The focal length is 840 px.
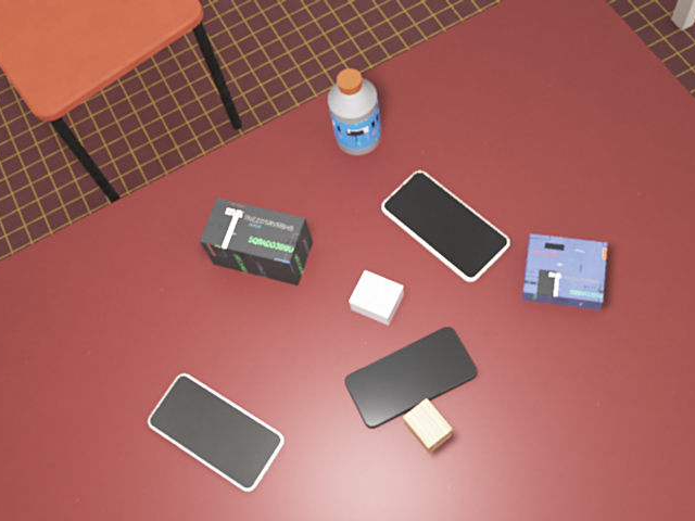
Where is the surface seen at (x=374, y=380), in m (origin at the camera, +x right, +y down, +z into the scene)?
(0.031, 0.141, 0.995)

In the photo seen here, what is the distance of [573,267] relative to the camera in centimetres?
100.6

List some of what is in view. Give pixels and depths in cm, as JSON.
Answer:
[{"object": "phone", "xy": [445, 226], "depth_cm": 106.6}, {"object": "box", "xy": [565, 271], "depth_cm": 100.5}, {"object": "block", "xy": [377, 297], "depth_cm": 101.5}]

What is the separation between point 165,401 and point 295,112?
43.4 centimetres

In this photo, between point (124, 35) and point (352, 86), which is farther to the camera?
point (124, 35)

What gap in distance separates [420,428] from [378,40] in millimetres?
1600

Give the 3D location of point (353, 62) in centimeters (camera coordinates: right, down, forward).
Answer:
(1.6, -54.2, 231.0)

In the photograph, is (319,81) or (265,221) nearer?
(265,221)

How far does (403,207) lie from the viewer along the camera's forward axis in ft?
3.55

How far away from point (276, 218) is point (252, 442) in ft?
0.88

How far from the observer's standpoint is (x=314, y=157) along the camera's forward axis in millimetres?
1135

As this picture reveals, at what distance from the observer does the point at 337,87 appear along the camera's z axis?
1047mm

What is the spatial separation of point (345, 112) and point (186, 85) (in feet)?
4.60

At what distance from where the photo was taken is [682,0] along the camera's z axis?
2171mm

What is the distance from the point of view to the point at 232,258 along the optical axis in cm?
104.2

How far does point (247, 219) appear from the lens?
1.03 meters

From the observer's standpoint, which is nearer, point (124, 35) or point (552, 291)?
point (552, 291)

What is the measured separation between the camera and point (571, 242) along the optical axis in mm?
1019
